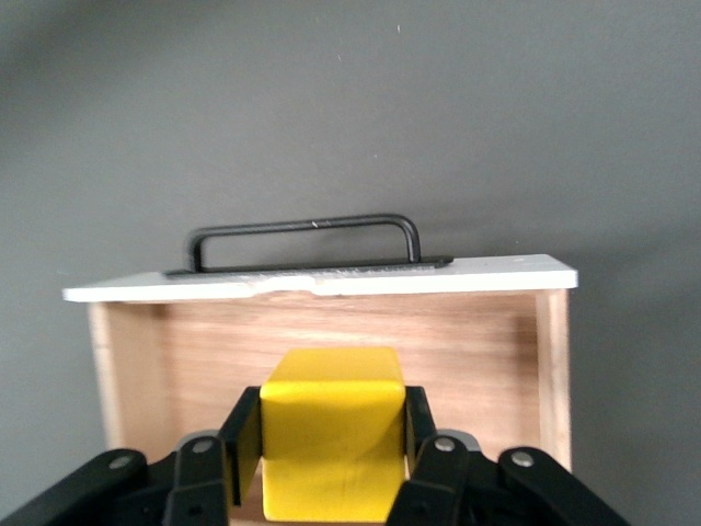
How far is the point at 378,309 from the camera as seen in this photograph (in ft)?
1.004

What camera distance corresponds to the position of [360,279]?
0.237 meters

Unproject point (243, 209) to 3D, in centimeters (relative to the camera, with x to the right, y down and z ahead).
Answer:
(-11.3, -5.6, 43.5)

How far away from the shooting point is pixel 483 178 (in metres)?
0.380

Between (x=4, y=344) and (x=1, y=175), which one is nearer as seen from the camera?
(x=1, y=175)

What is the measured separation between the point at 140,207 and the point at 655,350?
52.7 centimetres

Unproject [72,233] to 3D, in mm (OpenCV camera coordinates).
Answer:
(-326, -36, 488)

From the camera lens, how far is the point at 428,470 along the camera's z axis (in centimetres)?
10.4

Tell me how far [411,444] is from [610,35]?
372 mm

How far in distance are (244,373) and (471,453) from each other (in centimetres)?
23.9

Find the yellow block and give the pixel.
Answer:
(329,432)

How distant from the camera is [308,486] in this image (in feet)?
0.484

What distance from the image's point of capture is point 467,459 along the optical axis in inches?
4.32

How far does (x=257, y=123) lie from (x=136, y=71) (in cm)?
14.6

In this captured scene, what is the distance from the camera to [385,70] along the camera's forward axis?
1.253 feet

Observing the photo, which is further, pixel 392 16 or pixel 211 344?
pixel 392 16

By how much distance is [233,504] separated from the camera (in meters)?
0.124

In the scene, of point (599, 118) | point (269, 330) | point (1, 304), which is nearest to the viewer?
point (269, 330)
